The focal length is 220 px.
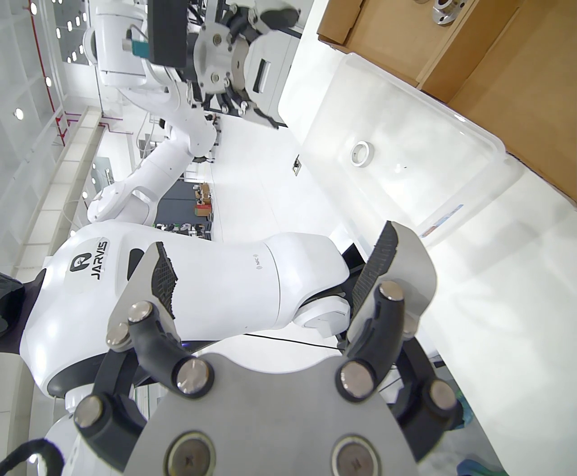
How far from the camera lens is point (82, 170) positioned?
4436 mm

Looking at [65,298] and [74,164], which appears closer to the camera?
[65,298]

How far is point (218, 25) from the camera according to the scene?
23.4cm

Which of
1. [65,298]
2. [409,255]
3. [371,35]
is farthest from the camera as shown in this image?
[371,35]

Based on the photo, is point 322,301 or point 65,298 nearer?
point 65,298

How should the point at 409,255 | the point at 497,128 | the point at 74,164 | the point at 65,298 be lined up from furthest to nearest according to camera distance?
the point at 74,164 → the point at 65,298 → the point at 497,128 → the point at 409,255

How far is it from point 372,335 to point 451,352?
34.8cm

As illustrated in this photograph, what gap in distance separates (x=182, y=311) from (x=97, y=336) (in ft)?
0.390

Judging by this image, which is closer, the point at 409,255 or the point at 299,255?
the point at 409,255

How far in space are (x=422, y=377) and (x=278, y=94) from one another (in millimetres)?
1061

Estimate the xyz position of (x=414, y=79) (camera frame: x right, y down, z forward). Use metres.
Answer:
(0.224, -0.244, 0.326)

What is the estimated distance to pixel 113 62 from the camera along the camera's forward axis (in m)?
0.275

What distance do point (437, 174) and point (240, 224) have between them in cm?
303.1

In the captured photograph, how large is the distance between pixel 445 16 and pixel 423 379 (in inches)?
18.12

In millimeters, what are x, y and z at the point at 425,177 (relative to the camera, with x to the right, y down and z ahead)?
(232, -83, 323)

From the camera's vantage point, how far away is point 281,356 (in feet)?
6.513

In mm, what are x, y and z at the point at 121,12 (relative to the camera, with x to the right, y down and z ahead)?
(-195, -277, 248)

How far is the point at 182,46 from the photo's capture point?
183mm

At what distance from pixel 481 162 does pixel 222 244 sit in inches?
18.92

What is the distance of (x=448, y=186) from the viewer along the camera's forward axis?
0.293 m

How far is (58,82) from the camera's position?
13.572ft

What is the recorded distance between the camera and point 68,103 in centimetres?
465.2

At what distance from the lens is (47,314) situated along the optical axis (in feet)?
0.978
